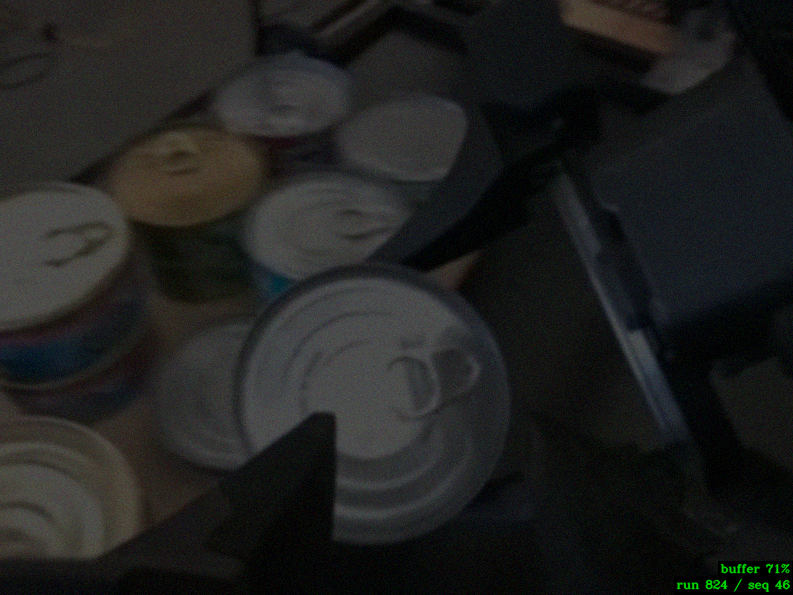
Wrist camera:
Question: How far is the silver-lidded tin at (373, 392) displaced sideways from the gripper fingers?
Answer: 0.5 in to the left

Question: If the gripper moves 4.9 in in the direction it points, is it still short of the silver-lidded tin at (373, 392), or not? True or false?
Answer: false

